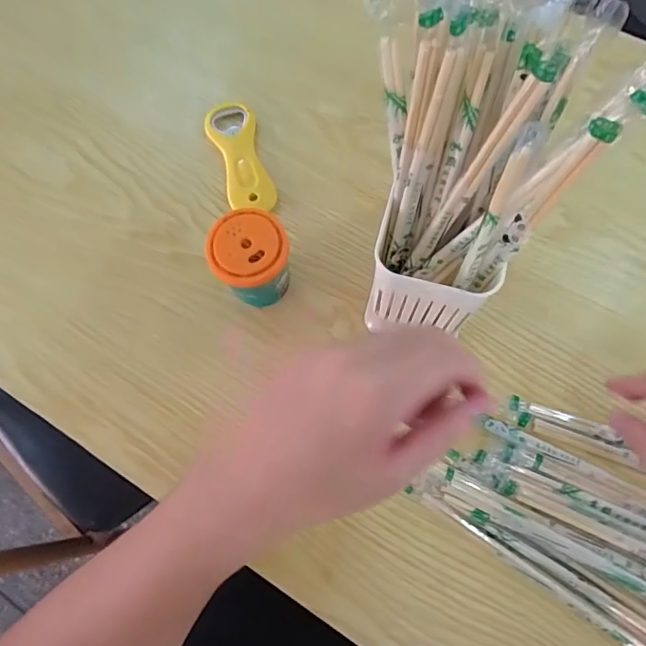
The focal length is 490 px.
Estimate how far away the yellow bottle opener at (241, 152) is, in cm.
45.8
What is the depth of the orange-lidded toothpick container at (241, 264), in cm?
38.9
